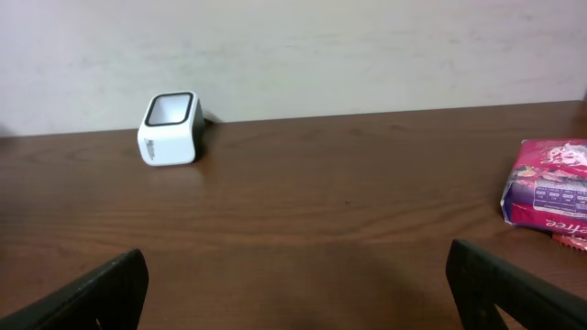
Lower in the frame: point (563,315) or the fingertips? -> point (563,315)
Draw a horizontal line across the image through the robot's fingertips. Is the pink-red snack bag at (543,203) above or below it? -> above
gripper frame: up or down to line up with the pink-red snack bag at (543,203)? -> down
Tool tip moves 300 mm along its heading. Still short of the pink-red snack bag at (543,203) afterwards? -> no
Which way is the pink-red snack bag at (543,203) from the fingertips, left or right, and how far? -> 250 mm right
